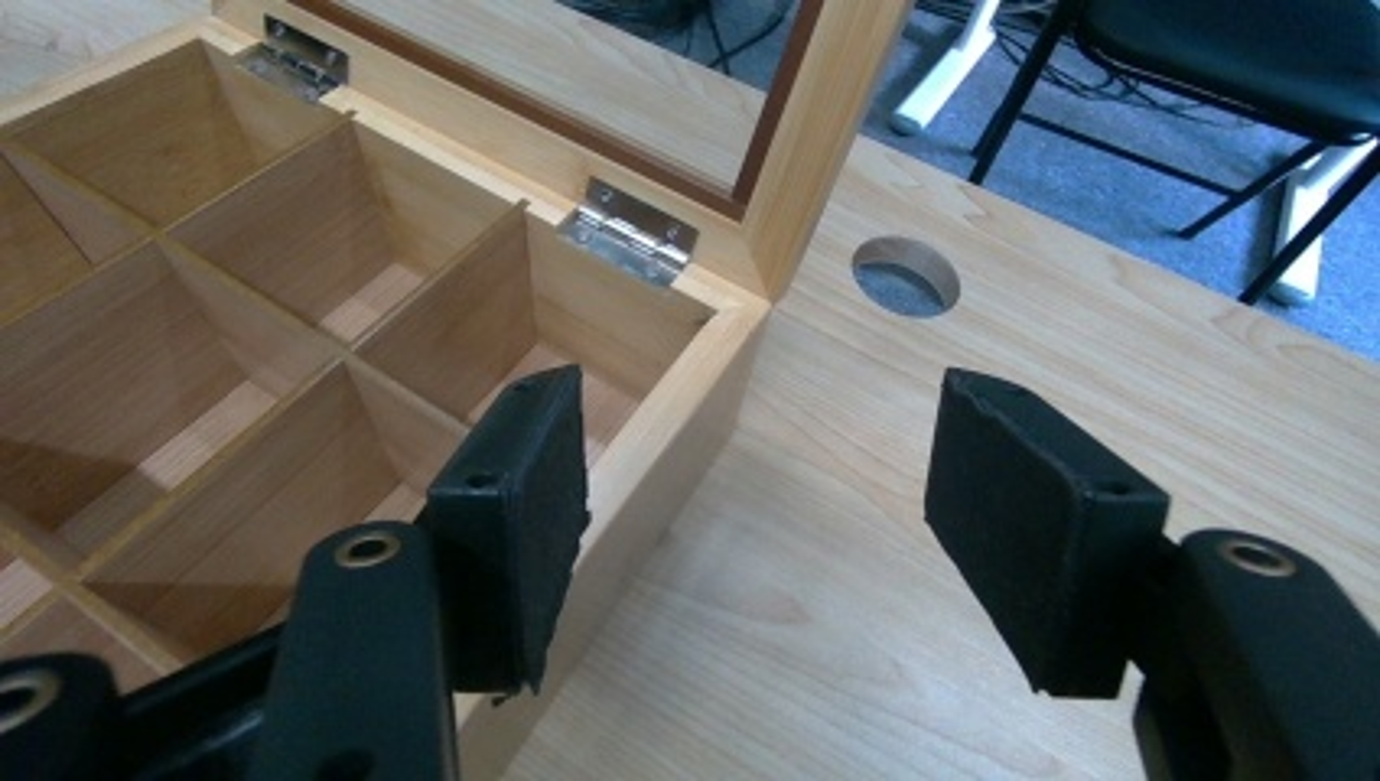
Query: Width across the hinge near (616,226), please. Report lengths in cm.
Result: 1.8 centimetres
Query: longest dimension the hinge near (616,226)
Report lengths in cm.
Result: 3.7 centimetres
